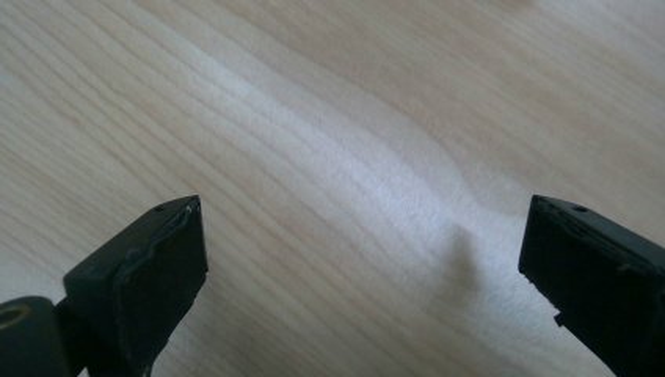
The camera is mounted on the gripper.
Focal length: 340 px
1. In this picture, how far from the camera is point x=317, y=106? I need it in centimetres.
13.4 cm.
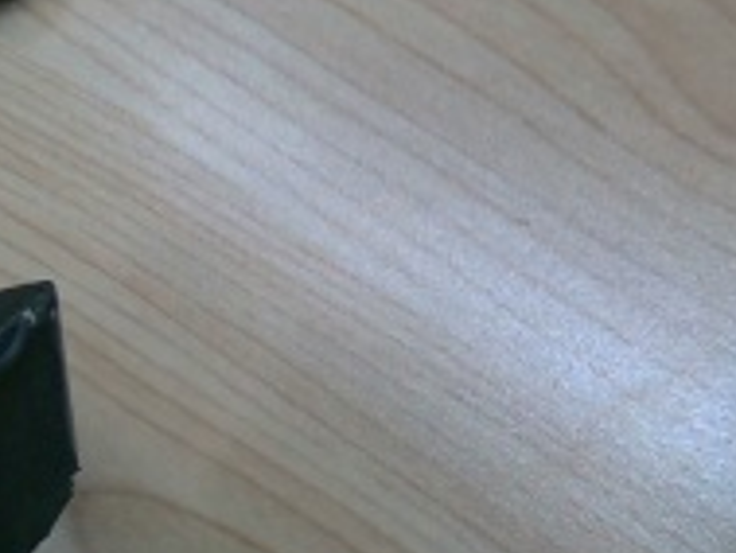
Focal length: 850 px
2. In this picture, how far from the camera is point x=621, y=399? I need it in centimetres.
11.2 cm.
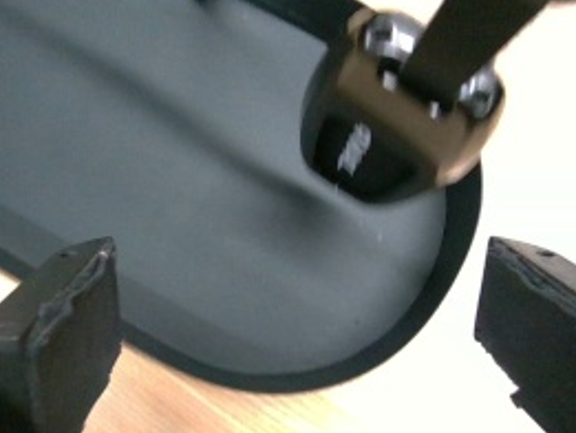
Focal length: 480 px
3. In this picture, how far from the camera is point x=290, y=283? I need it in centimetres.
19.9 cm.
